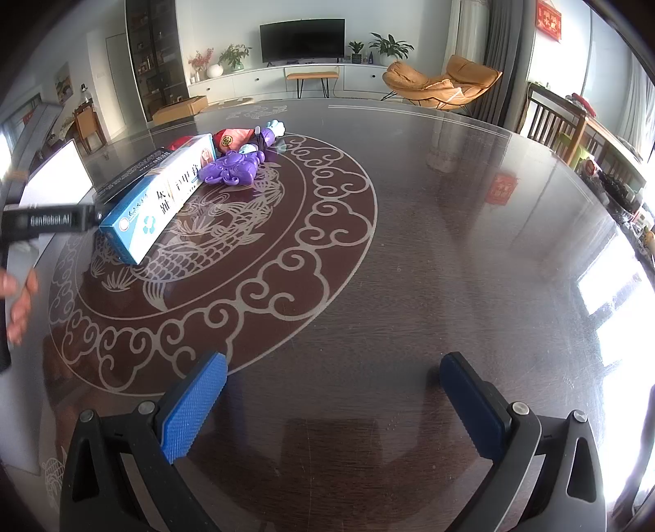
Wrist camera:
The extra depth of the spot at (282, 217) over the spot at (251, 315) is 4.6 cm.
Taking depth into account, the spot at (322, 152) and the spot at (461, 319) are 20.8 cm apart.
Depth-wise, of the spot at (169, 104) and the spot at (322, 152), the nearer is the spot at (322, 152).
